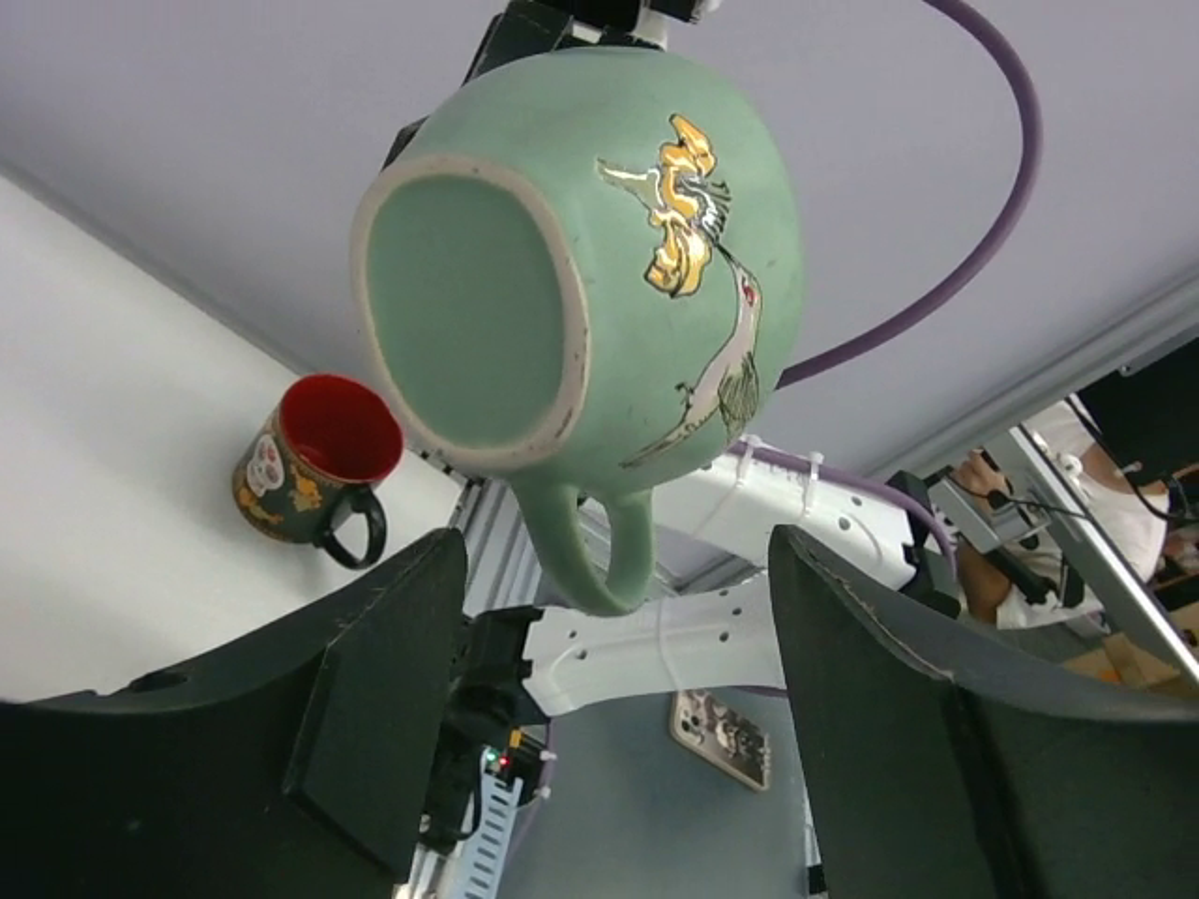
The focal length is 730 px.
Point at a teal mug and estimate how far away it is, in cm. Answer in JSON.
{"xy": [621, 206], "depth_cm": 11.5}
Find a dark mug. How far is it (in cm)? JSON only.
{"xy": [315, 471], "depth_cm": 55.2}
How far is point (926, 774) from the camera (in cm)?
7.3
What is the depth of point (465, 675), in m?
0.537
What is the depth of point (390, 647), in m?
0.103
